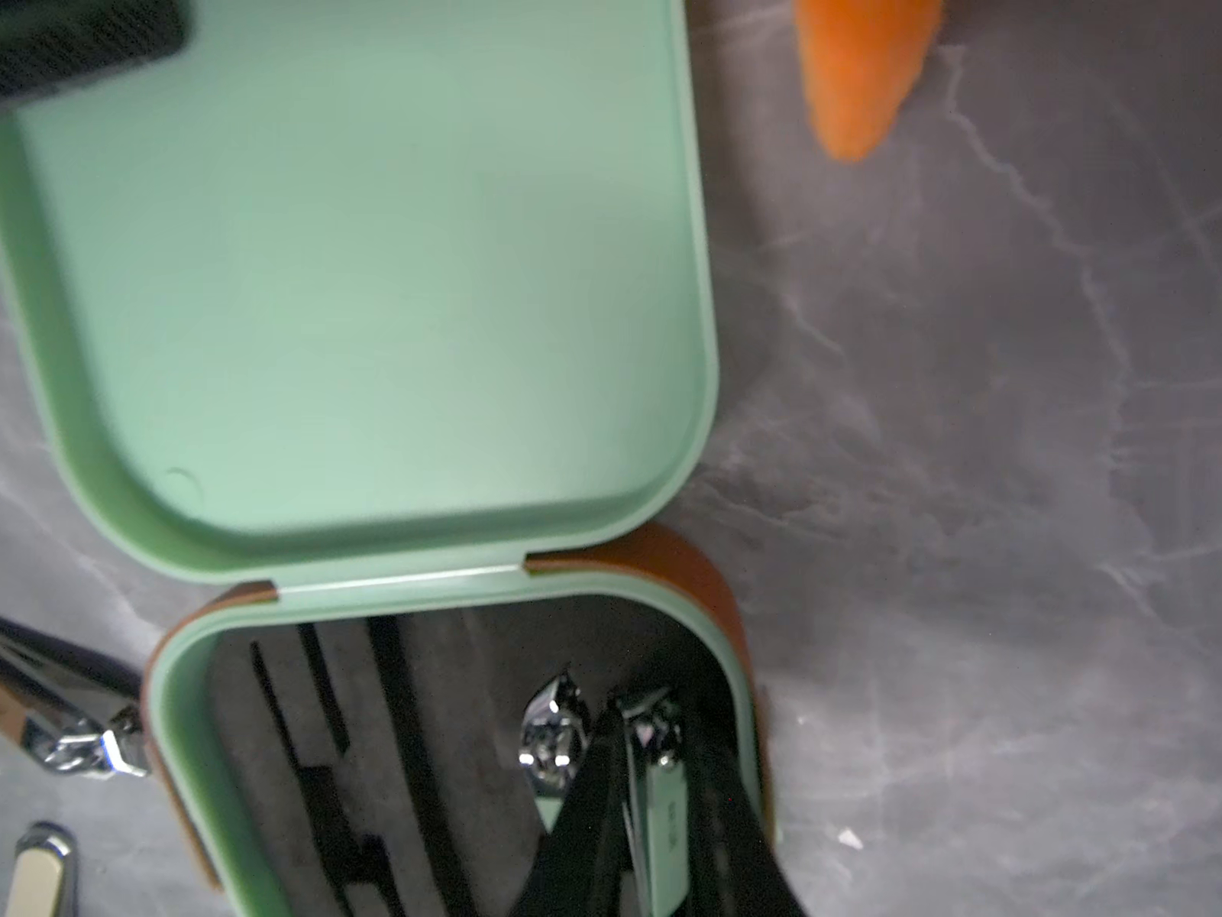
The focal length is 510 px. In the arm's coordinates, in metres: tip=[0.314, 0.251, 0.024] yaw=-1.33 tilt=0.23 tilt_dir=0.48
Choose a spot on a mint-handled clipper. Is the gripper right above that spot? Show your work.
Mint-handled clipper: pixel (667, 818)
Spot straight below the gripper: (632, 745)
Gap right in the image ≈ 0.006 m
Gap up in the image ≈ -0.004 m
Image right, in the arm's axes = (cos(yaw), sin(yaw)) = (cos(-1.33), sin(-1.33)) = (0.238, -0.971)
Image up, in the arm's axes = (-sin(yaw), cos(yaw)) = (0.971, 0.238)
Move = gap right * image right + gap up * image up = 0.006 * (0.238, -0.971) + (-0.004) * (0.971, 0.238) = (-0.002, -0.007) m
Target = tip + move = (0.314, 0.251) + (-0.002, -0.007) = (0.312, 0.244) m
Length of the move = sqrt((-0.002)^2 + (-0.007)^2) = 0.007 m
Lined up (within 0.02 m)? 0.007 < 0.02, so yes
